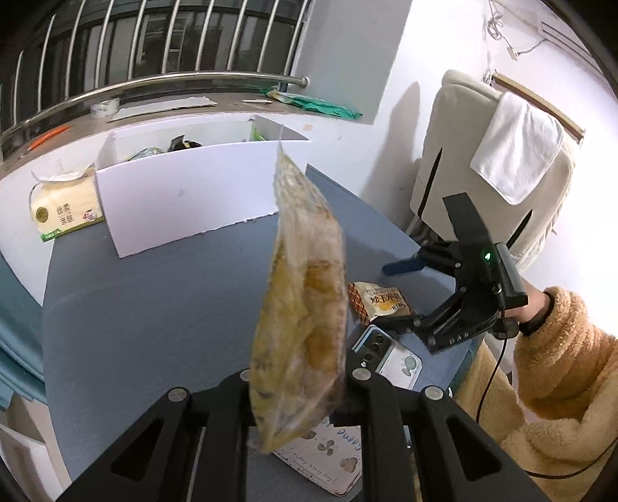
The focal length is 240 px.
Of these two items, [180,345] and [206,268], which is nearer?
[180,345]

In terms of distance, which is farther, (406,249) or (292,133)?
(406,249)

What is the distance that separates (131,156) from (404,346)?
19.84 inches

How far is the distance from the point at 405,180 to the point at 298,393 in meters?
1.20

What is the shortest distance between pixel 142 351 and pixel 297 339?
0.18 meters

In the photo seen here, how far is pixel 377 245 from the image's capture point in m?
0.36

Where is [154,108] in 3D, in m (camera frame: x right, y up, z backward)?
(-0.368, 0.389, -0.397)

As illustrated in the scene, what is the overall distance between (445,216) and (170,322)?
35.40 inches

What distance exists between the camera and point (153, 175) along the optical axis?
0.650 feet

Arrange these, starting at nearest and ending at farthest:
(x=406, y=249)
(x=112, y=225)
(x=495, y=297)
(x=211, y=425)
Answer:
1. (x=211, y=425)
2. (x=495, y=297)
3. (x=112, y=225)
4. (x=406, y=249)

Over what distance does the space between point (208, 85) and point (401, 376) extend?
3.599 feet

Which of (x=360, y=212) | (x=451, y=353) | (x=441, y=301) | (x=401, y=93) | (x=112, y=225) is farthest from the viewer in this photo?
(x=401, y=93)

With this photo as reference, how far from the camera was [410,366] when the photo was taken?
0.21m

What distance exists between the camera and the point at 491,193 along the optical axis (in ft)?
1.71

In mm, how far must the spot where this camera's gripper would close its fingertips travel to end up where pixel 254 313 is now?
110

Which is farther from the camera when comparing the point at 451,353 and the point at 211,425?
the point at 451,353

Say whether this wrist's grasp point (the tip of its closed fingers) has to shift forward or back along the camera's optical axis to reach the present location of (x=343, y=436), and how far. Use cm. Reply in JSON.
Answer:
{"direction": "forward", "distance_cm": 2.0}

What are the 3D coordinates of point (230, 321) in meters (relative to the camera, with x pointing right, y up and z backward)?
(-0.071, -0.052, -0.216)

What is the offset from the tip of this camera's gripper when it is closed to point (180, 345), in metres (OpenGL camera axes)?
(-0.111, -0.036, -0.054)

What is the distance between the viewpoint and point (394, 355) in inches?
8.56

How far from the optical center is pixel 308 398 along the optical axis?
0.202ft

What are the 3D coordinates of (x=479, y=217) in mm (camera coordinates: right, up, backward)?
(151, 42, -161)

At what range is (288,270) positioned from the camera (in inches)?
2.74

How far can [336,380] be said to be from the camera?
0.07 meters

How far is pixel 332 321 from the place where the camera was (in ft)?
0.22

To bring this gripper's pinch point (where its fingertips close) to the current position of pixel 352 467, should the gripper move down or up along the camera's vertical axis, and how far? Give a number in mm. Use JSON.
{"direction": "down", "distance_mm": 121}
